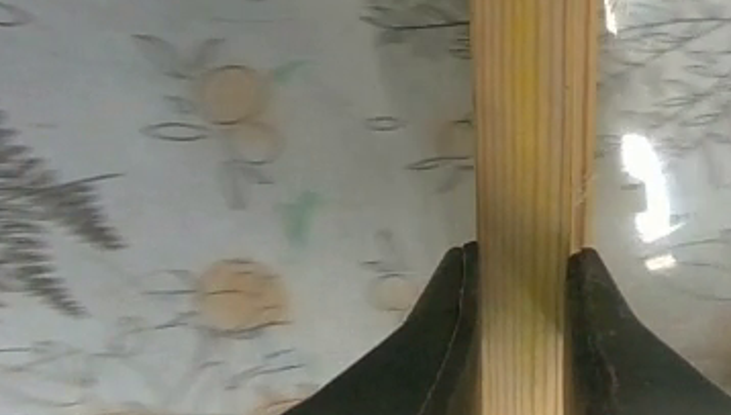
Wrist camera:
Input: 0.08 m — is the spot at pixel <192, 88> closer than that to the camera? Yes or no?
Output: no
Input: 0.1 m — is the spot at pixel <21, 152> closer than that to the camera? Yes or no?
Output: no
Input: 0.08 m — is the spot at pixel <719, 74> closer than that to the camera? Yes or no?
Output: no
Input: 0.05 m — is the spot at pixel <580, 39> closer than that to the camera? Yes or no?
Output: no
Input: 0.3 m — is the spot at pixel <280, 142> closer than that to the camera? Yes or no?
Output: yes
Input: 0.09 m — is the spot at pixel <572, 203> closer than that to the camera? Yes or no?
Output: no
